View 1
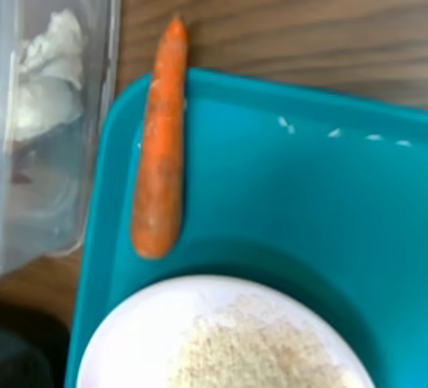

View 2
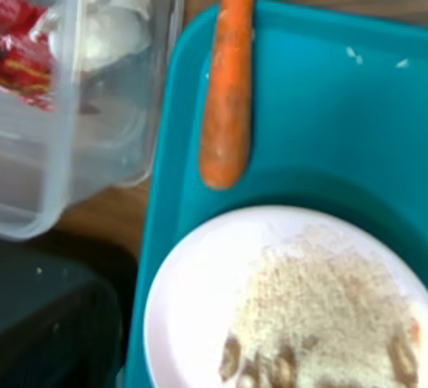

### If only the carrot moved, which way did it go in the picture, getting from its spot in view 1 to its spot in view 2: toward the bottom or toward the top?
toward the top

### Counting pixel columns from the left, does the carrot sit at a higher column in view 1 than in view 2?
no

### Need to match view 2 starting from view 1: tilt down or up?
down

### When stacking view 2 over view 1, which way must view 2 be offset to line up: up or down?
down

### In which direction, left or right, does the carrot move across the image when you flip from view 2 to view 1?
left

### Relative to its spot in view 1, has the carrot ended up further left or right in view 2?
right

